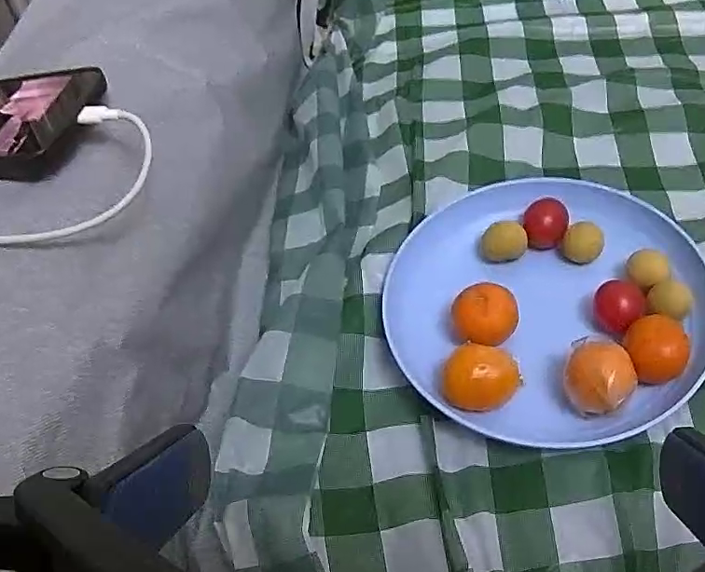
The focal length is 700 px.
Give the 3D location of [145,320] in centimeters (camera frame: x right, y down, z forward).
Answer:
(-9.6, 1.6, 31.1)

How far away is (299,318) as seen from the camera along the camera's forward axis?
383 millimetres

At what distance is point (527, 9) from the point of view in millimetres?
602

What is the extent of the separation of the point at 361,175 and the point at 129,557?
1.382 ft

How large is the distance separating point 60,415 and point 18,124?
0.153 m

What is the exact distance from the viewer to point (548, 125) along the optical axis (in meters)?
0.491

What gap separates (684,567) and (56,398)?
0.289 m

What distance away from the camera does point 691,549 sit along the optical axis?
286 mm

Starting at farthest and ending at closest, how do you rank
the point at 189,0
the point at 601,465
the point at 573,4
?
1. the point at 573,4
2. the point at 189,0
3. the point at 601,465

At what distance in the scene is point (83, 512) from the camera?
8.5 centimetres

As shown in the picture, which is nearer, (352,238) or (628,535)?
(628,535)

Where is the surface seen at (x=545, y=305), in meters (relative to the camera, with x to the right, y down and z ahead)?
(0.112, 0.012, 0.397)

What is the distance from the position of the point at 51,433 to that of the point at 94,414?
23mm

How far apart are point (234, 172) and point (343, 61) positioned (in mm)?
208

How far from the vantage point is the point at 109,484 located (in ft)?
0.341

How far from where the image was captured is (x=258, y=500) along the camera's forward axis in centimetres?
29.2

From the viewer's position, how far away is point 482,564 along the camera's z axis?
12.00 inches

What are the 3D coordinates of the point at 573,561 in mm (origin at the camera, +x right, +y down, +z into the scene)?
(101, 132, 298)

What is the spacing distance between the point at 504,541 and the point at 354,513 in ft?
0.247

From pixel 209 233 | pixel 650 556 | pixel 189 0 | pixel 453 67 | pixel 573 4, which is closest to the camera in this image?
pixel 650 556

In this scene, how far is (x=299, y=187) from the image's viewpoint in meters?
0.476

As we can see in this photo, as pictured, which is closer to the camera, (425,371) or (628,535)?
(628,535)

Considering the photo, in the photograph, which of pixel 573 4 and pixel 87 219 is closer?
pixel 87 219
